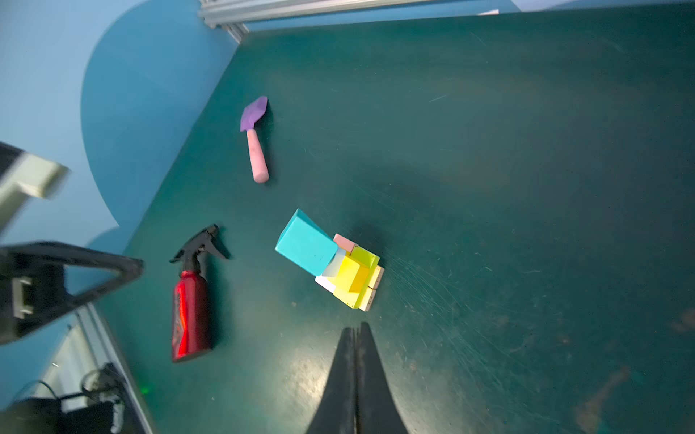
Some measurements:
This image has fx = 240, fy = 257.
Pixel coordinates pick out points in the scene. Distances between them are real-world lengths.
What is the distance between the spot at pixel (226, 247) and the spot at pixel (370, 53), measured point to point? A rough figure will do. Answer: 16 in
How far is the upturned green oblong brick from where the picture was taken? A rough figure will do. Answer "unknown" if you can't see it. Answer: unknown
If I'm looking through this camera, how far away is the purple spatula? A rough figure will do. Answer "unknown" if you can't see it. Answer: 18 in
